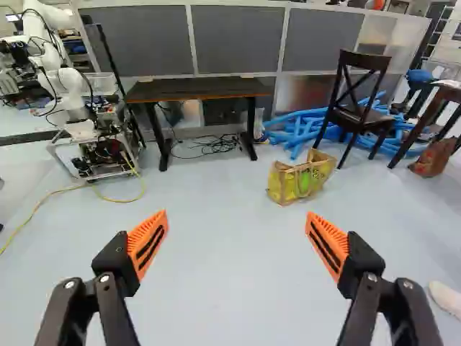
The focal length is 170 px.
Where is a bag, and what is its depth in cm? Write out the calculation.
Position in the image: (301, 179)
Edge pixels: (267, 187), (336, 163)
Size in the image = √((336 − 267)² + (187 − 163)²) = 73 px
Real size ≈ 54.1 cm
Distance from the camera = focal length × real size / size in the image = 170 × 54.1 / 73 = 126.0 cm
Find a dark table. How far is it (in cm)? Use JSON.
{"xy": [195, 89], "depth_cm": 138.0}
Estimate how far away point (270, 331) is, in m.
0.769
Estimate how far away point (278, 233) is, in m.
1.142
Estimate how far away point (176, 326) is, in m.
0.777
